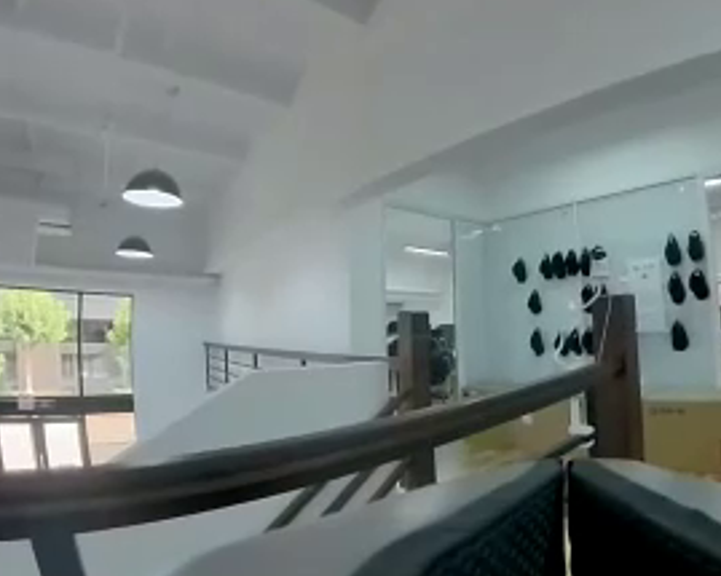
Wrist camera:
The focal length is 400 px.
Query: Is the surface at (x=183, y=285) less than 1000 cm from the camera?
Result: yes
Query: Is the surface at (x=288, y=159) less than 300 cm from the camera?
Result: no
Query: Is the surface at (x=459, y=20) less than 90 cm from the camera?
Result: no
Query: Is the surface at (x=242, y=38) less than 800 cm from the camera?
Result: yes
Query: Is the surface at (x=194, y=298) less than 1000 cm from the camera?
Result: yes
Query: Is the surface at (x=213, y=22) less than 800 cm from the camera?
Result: yes
